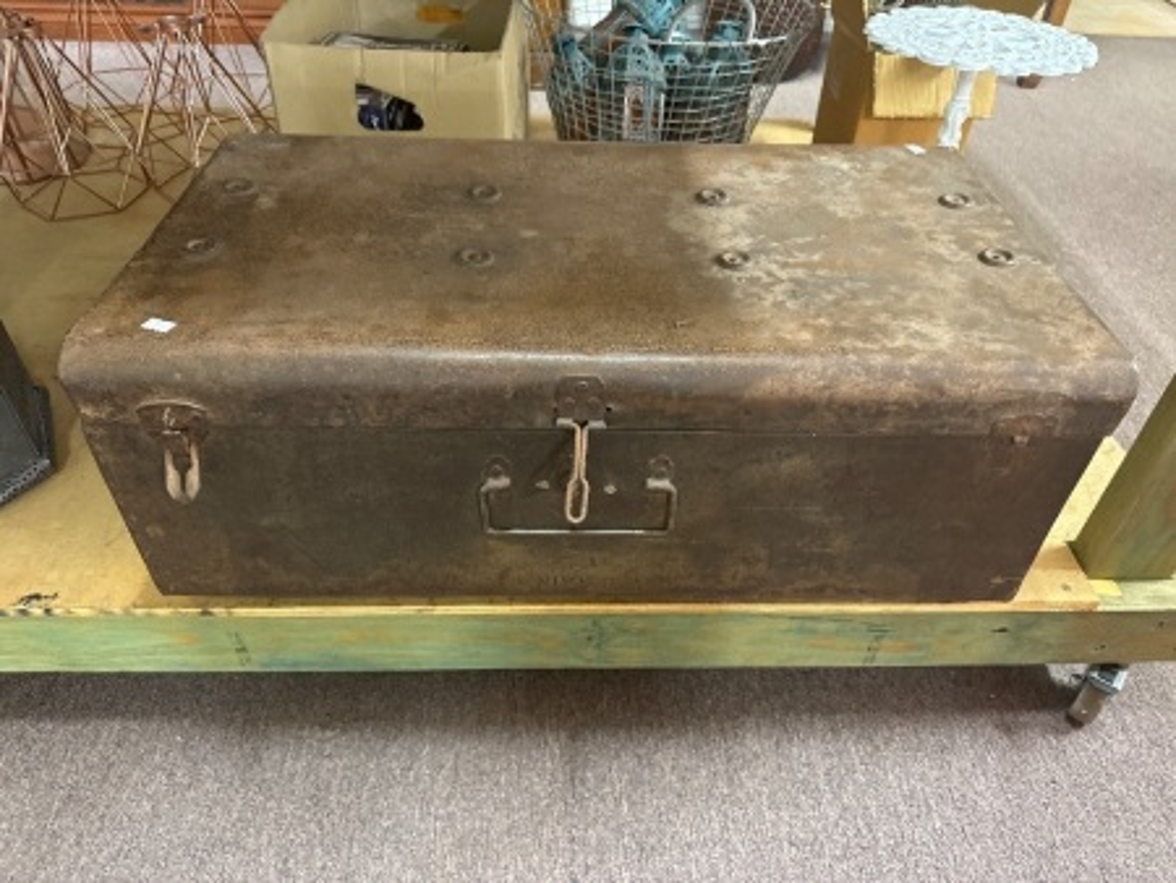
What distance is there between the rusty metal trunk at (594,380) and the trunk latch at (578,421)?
about 1.3 inches
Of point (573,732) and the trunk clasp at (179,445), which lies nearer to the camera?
the trunk clasp at (179,445)
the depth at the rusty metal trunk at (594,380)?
about 36.8 inches
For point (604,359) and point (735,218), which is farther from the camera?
point (735,218)
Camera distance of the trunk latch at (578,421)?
about 37.2 inches
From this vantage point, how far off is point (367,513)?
about 39.8 inches
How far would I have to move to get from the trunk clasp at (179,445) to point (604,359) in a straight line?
about 12.4 inches
